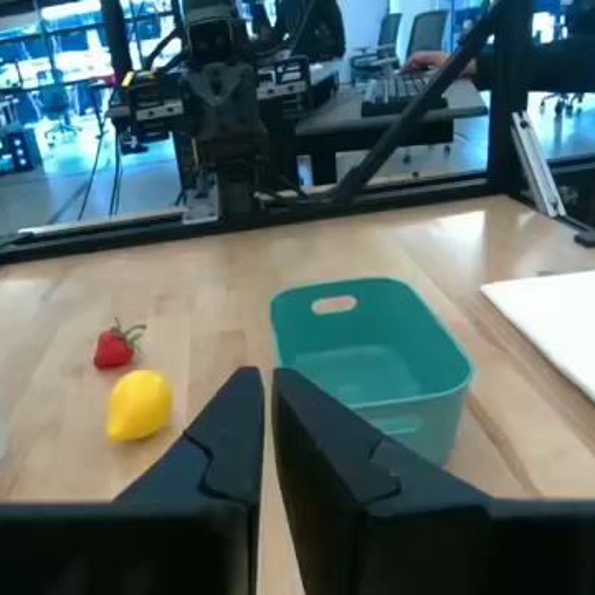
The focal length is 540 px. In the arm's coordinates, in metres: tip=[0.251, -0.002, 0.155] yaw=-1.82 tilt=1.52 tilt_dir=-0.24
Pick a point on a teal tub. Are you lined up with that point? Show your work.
Teal tub: pixel (366, 339)
Spot straight below the gripper: below the picture
Gap right in the picture: about 0.081 m
Gap up in the picture: about 0.277 m
Picture right, in the arm's axes = (cos(yaw), sin(yaw)) = (cos(-1.82), sin(-1.82)) = (-0.247, -0.969)
Picture up, in the arm's axes = (-sin(yaw), cos(yaw)) = (0.969, -0.247)
Move = gap right * picture right + gap up * picture up = 0.081 * (-0.247, -0.969) + 0.277 * (0.969, -0.247) = (0.248, -0.147) m
New position = tip + move = (0.251, -0.002) + (0.248, -0.147) = (0.499, -0.149) m
Length of the move = sqrt(0.248^2 + (-0.147)^2) = 0.288 m
Lined up (within 0.02 m)? 0.288 >= 0.02, so no
